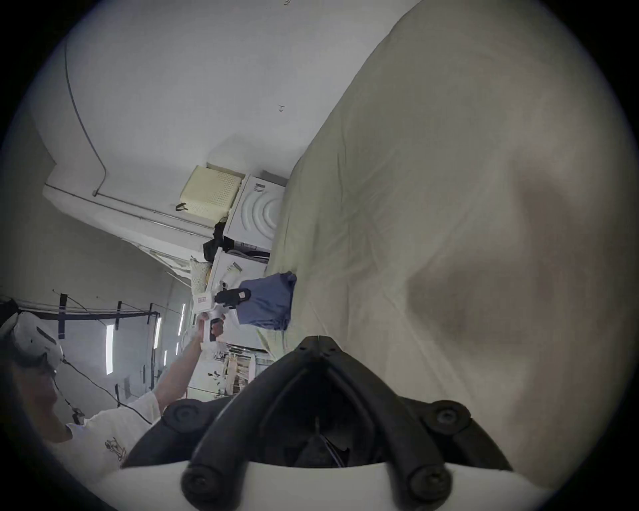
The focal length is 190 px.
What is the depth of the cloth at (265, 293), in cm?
53.8
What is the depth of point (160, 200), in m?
1.687
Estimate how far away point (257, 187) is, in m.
1.342
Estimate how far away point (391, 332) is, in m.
0.161
